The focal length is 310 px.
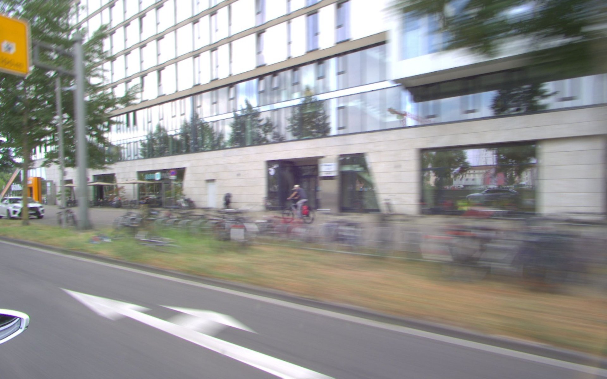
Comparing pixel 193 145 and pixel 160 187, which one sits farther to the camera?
pixel 160 187

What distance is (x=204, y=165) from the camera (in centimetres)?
2728

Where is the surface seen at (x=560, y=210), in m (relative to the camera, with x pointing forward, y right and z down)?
(14.33, 11.86, 0.67)

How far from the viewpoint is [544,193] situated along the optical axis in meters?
14.7

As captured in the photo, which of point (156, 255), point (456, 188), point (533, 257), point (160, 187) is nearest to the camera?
point (533, 257)

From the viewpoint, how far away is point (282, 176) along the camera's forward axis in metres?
23.2

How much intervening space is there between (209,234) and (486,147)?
14.4 meters

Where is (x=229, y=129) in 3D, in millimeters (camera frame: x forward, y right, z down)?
(26591, -6414, -5424)

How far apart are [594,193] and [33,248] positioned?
847 inches

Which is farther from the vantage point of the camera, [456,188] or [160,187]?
[160,187]

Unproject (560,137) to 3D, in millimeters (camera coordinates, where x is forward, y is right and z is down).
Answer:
(14190, 11745, -2526)

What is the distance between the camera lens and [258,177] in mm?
23871

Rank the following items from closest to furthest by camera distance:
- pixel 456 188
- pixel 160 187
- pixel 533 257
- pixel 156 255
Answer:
1. pixel 533 257
2. pixel 156 255
3. pixel 456 188
4. pixel 160 187

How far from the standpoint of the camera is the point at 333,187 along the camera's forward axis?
1957 centimetres

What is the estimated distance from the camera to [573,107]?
1396 cm

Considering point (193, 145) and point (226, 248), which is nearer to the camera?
point (226, 248)

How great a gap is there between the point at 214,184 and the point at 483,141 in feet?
66.7

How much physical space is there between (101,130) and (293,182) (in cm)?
1307

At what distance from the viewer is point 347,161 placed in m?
21.6

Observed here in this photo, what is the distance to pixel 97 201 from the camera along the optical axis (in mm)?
34090

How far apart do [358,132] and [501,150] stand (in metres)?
7.88

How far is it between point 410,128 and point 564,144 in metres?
6.95

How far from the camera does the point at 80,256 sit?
8.12 metres
